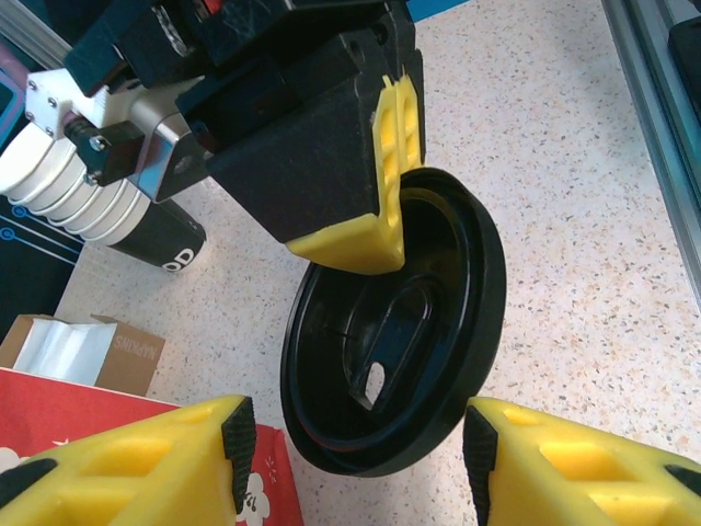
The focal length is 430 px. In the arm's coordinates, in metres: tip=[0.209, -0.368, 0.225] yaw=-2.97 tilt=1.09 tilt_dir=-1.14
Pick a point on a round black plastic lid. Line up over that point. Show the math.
Round black plastic lid: at (420, 326)
Going straight down, the gripper lands at: (376, 427)
Error right in the picture ≈ 0.007 m
Error up in the picture ≈ 0.032 m
Picture right, in the arm's axes = (cos(yaw), sin(yaw)) = (cos(-2.97), sin(-2.97)) = (-0.985, -0.171)
Picture up, in the arm's axes = (-sin(yaw), cos(yaw)) = (0.171, -0.985)
Move = error right * picture right + error up * picture up = 0.007 * (-0.985, -0.171) + 0.032 * (0.171, -0.985) = (-0.001, -0.033) m
Target = tip + move = (0.209, -0.368) + (-0.001, -0.033) = (0.208, -0.401) m
Length of the move = sqrt((-0.001)^2 + (-0.033)^2) = 0.033 m
Lined up already (within 0.02 m)? 0.033 >= 0.02, so no
